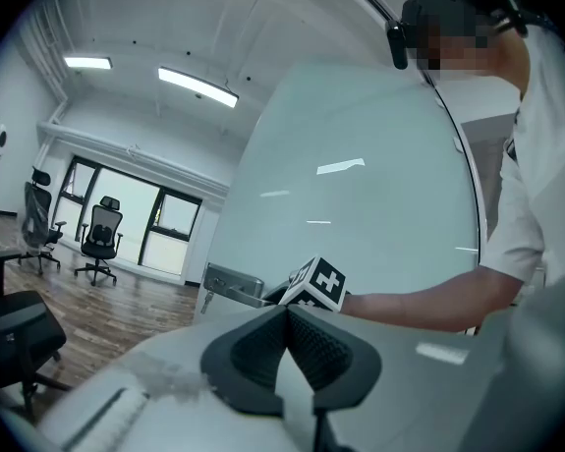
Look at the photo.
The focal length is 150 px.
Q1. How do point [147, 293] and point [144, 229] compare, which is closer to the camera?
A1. Point [147, 293]

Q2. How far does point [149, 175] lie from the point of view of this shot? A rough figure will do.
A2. 2.1 m

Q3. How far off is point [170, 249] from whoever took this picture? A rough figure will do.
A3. 2.4 m

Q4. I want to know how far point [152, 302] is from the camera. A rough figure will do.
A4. 1.4 m

